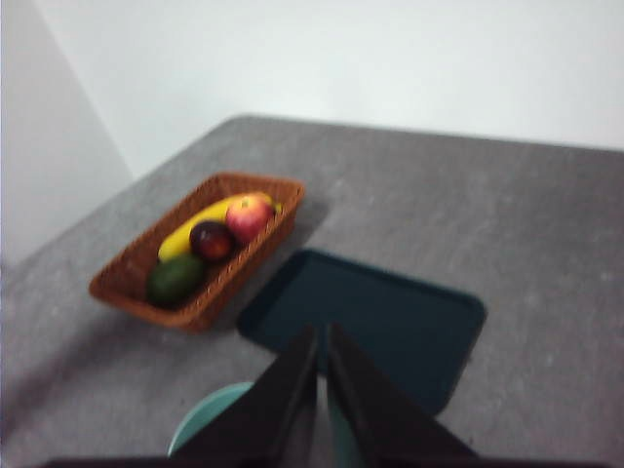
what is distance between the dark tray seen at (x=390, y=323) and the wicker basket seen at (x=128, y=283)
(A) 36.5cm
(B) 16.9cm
A
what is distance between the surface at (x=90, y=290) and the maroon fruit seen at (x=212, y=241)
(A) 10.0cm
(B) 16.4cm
B
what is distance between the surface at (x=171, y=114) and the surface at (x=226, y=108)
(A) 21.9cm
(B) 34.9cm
A
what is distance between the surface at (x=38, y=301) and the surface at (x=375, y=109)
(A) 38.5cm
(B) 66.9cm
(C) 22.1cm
B
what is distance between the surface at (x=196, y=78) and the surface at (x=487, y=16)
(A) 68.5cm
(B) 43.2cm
A
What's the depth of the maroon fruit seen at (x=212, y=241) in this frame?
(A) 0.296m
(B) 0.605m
B
